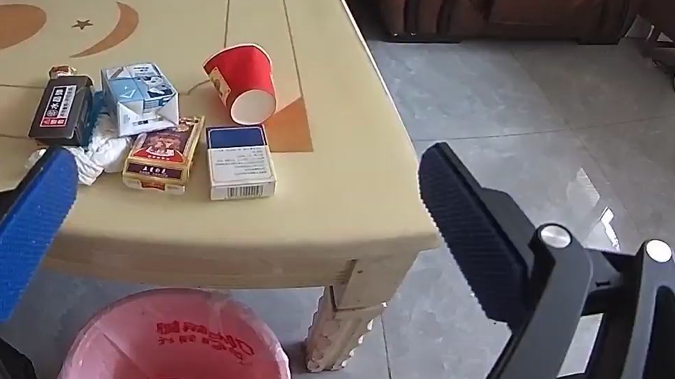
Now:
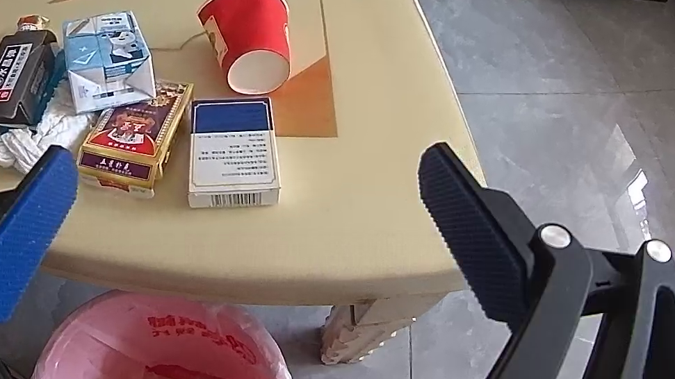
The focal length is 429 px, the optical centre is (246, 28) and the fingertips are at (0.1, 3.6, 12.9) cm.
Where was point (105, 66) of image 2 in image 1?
[144, 100]
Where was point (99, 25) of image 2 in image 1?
[132, 72]
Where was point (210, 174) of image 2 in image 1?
[225, 174]
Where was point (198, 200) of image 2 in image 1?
[217, 191]
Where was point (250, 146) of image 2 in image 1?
[252, 156]
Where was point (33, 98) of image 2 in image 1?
[83, 125]
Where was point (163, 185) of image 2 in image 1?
[190, 183]
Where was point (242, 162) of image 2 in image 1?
[247, 165]
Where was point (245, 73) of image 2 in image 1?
[243, 108]
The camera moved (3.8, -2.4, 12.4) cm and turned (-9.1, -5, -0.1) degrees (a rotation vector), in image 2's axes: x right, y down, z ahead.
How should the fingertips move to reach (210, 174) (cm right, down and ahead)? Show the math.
Same point in image 1: (225, 174)
Lens distortion: small
With the camera's turn undone = (225, 174) rotated by (9.1, 5, 0.1) degrees = (262, 101)
Shift in y = 101 − 174 = -73 px
Pixels from centre = 101 − 28 = 73 px
Depth = (focal length × move down − pixels from centre × move ahead) / shift = (429 × (-2.4) − 73 × 12.4) / (-73) = (-1029.6 − 905.2) / (-73) = -1934.8 / (-73) = 26.5 cm
Right of the camera ≈ -2.3 cm
Down from the camera ≈ 9.5 cm
From the fingertips = (right, down, depth) − fingertips = (-2.3, 9.5, 26.5) − (0.1, 3.6, 12.9) = (-2.4, 5.9, 13.6) cm
If I closed now, would that point be between the fingertips? no
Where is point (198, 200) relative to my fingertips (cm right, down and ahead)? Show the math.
Same point in image 1: (217, 191)
Lens distortion: small
With the camera's turn undone = (217, 191) rotated by (9.1, 5, 0.1) degrees = (255, 117)
Shift in y = 117 − 200 = -83 px
Pixels from centre = 117 − 28 = 89 px
Depth = (focal length × move down − pixels from centre × move ahead) / shift = (429 × (-2.4) − 89 × 12.4) / (-83) = (-1029.6 − 1103.6) / (-83) = -2133.2 / (-83) = 25.7 cm
Right of the camera ≈ -3.1 cm
Down from the camera ≈ 11.0 cm
From the fingertips = (right, down, depth) − fingertips = (-3.1, 11.0, 25.7) − (0.1, 3.6, 12.9) = (-3.2, 7.4, 12.8) cm
If I closed now, would that point be between the fingertips? no
